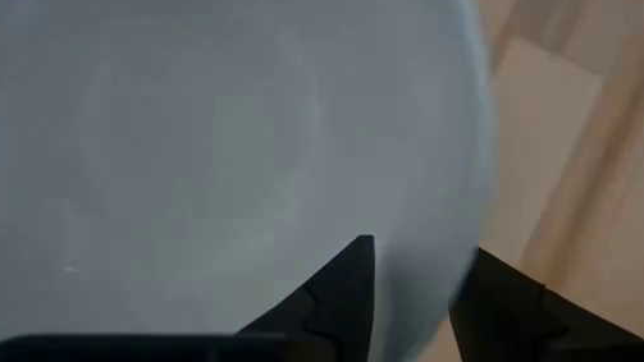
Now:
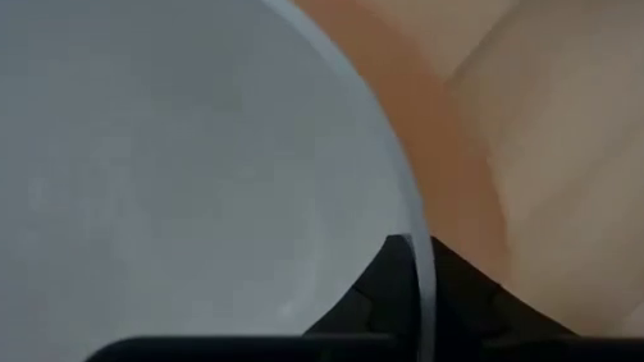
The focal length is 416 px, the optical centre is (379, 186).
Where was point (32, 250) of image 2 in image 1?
out of view
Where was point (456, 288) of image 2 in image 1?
on the gripper
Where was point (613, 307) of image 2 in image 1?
out of view
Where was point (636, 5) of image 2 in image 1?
out of view
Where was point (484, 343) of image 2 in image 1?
on the gripper
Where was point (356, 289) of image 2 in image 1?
on the gripper
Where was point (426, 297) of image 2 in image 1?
on the gripper
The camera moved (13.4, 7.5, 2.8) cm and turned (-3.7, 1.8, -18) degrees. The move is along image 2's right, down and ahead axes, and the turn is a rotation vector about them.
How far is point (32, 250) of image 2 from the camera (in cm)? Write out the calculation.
Same point in image 1: out of view, so can't triangulate
Estimated depth ≈ 15.0 cm
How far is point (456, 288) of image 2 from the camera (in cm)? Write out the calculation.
Same point in image 1: it moves with the camera, so can't triangulate
Estimated depth ≈ 7.4 cm
